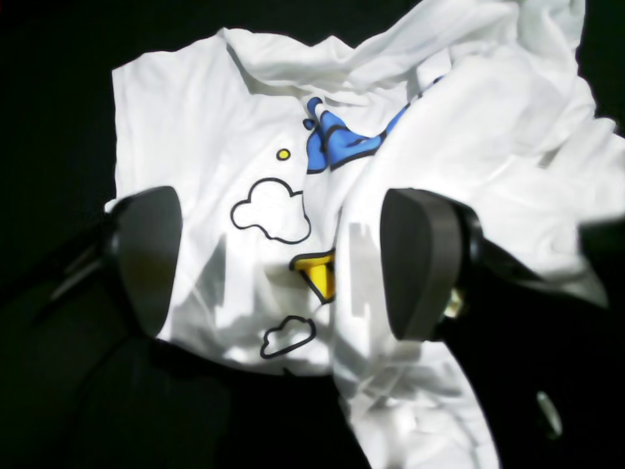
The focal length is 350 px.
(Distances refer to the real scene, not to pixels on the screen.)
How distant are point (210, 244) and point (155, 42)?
0.763ft

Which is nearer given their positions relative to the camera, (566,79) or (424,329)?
(424,329)

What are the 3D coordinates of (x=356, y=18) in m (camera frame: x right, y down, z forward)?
(0.036, -0.180, 0.300)

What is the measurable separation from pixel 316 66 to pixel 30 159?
0.909 ft

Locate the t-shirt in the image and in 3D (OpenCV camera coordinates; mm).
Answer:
(230, 163), at (-61, -53, 260)

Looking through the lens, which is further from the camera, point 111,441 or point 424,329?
point 111,441

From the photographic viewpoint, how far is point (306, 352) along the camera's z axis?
202mm

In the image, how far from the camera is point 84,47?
34.8cm

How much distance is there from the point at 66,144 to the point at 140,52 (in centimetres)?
11.3

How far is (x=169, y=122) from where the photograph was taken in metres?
0.296

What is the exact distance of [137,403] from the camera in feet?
0.778

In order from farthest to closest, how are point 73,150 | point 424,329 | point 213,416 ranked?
1. point 73,150
2. point 213,416
3. point 424,329

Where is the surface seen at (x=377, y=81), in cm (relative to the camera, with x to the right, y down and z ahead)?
(4.9, -11.5, 27.2)

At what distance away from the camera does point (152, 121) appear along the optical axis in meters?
0.300

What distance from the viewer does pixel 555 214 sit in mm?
211

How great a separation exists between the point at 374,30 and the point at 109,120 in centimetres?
24.6

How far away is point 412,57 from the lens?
0.267m

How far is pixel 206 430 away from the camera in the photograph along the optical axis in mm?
225
